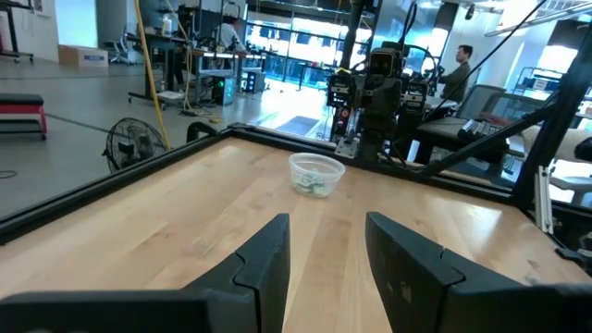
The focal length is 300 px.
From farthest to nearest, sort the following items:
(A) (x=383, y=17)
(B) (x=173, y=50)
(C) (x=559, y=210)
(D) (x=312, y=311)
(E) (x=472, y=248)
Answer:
1. (B) (x=173, y=50)
2. (A) (x=383, y=17)
3. (C) (x=559, y=210)
4. (E) (x=472, y=248)
5. (D) (x=312, y=311)

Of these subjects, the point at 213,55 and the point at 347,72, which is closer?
the point at 347,72

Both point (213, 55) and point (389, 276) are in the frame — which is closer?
point (389, 276)

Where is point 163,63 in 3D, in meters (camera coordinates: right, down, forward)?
(-1.947, -1.536, 4.282)

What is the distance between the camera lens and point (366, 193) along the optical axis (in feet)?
1.972

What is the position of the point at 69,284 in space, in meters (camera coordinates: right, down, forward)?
(-0.215, 0.108, 0.278)

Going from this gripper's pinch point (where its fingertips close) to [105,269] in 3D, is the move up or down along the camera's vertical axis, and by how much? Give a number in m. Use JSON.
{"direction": "down", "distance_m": 0.083}

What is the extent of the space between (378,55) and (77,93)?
4629 millimetres

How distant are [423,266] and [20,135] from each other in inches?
142.54

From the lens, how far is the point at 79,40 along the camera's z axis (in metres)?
4.964

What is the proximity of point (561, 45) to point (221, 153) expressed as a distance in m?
5.315

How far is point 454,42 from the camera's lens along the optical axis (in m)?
4.279

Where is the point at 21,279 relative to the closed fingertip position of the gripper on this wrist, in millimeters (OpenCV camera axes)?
(-265, 82, 164)

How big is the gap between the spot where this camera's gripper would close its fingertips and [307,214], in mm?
380

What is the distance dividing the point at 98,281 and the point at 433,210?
1.794ft

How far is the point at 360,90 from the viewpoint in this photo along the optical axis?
56.7 cm

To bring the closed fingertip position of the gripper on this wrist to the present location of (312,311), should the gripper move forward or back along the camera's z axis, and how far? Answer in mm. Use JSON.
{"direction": "forward", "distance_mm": 192}

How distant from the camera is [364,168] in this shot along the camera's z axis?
74.3 cm

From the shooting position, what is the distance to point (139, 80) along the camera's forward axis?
506.5 centimetres

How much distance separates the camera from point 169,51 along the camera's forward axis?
4.051 metres

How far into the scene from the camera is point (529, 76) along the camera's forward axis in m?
4.151

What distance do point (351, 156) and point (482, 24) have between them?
4.634 m

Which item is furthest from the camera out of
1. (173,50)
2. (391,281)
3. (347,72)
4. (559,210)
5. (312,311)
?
(173,50)

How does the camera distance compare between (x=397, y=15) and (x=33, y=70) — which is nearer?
(x=397, y=15)

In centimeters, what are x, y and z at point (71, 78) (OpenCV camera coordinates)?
(-354.4, -143.7, 462.5)

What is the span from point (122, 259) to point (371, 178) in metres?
0.516

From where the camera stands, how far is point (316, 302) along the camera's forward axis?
0.312 meters
